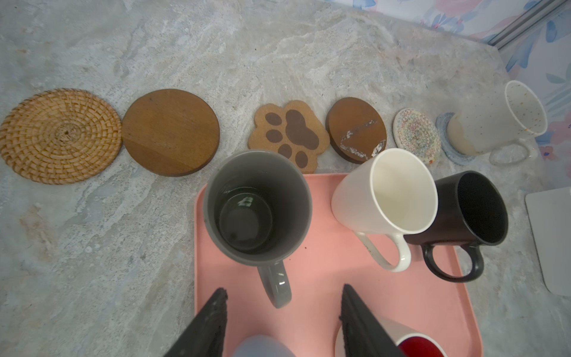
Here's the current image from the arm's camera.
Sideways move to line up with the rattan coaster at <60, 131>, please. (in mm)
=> left 240
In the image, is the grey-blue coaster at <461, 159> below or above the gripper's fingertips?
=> above
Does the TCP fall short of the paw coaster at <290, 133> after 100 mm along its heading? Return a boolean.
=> true
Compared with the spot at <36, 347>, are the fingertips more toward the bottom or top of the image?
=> top
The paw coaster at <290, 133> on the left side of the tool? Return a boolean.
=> false
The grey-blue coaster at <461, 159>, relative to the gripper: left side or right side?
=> right
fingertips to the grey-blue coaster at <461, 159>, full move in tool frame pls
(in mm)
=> right 334, down 45, forward 287
